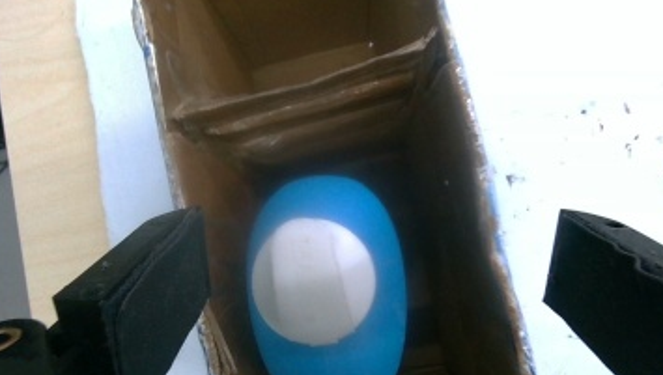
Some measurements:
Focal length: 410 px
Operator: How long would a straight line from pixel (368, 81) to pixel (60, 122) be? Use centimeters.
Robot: 30.9 centimetres
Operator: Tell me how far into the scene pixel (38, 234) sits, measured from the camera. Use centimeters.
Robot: 33.5 centimetres
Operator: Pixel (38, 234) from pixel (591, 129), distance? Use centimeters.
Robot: 44.4 centimetres
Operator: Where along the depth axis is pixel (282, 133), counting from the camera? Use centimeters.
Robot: 20.0 centimetres
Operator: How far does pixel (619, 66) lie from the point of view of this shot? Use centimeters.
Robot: 30.3 centimetres
